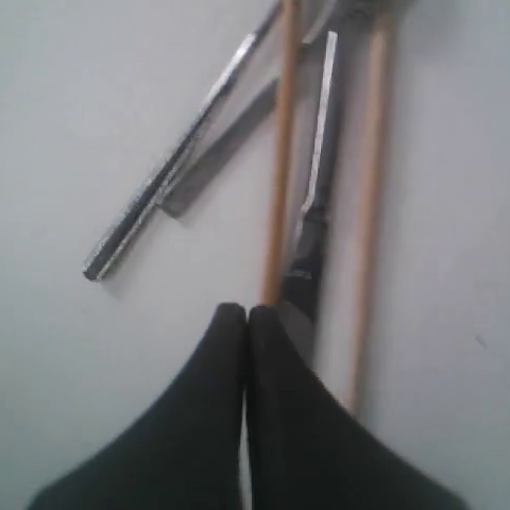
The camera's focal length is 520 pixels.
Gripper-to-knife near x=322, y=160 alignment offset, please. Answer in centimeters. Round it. 3 centimeters right, 2 centimeters up
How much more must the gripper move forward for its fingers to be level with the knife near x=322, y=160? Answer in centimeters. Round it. 12 centimeters
